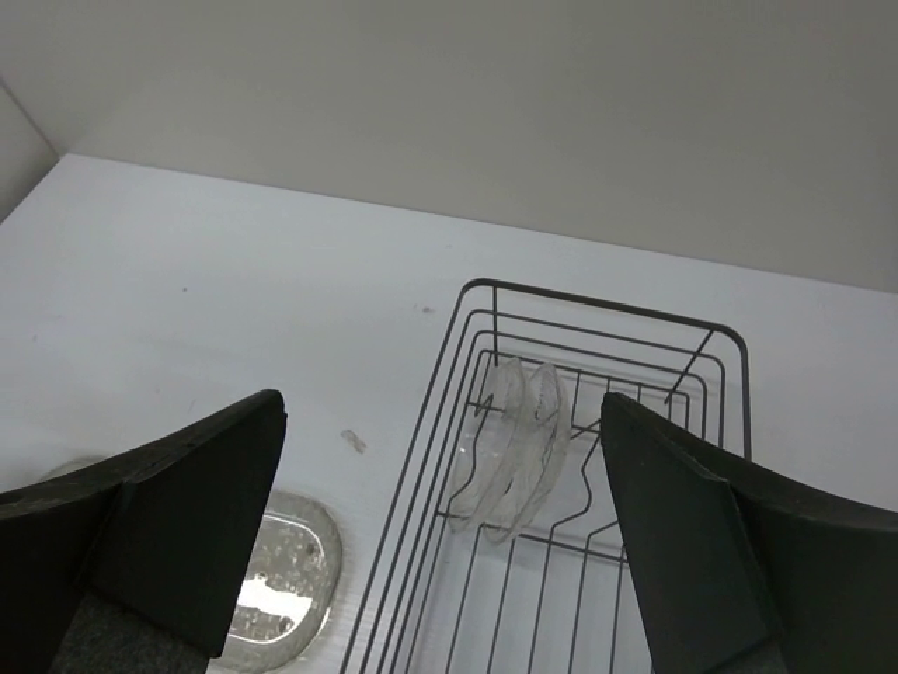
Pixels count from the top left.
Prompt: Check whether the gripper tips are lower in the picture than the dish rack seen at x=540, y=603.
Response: no

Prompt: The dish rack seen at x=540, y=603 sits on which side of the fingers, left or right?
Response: right

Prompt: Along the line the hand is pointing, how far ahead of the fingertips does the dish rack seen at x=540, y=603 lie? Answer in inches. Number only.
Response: 1.6

